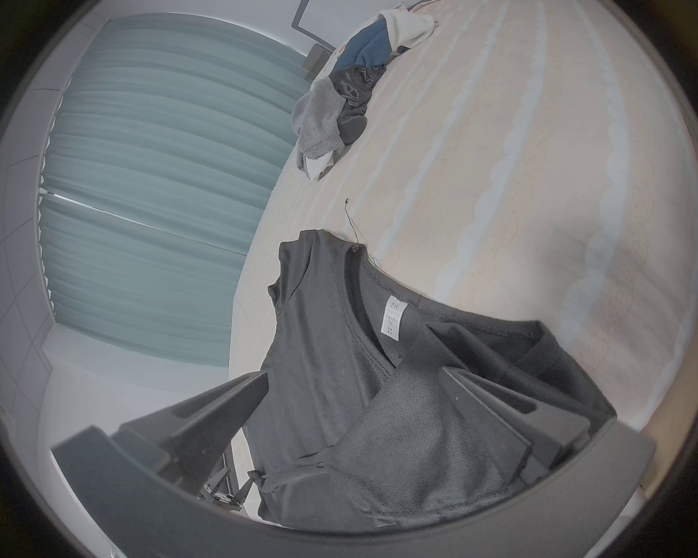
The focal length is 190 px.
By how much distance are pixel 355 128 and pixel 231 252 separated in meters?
1.573

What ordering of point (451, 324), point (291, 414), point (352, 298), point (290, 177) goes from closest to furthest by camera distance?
point (451, 324) < point (352, 298) < point (291, 414) < point (290, 177)

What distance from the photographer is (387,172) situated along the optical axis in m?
0.201

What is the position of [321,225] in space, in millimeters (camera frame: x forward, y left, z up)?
(304, 44, 88)

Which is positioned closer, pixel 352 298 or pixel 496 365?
pixel 496 365

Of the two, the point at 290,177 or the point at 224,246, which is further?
the point at 224,246

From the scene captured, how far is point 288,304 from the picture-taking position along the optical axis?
1.047 ft

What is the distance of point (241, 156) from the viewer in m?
1.122

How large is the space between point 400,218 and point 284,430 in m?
0.334

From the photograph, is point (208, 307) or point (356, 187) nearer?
point (356, 187)

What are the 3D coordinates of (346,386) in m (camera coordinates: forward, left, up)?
(0.168, 0.002, -0.104)

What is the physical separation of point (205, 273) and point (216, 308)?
1.422 ft

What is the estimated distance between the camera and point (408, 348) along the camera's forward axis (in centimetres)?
12.8

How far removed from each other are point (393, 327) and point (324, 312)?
0.107 meters

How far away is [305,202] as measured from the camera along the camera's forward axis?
0.414 m

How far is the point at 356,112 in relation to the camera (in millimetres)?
291

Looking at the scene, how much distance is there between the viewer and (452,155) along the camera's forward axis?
13.4 centimetres

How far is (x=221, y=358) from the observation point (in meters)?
2.068

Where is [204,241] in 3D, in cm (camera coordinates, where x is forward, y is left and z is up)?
(131.6, 119.7, 31.0)

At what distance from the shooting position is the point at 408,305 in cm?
13.5

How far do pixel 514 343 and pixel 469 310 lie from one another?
0.034 m

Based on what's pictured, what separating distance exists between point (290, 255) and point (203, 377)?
2.556 m

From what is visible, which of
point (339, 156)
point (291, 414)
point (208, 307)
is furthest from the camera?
point (208, 307)
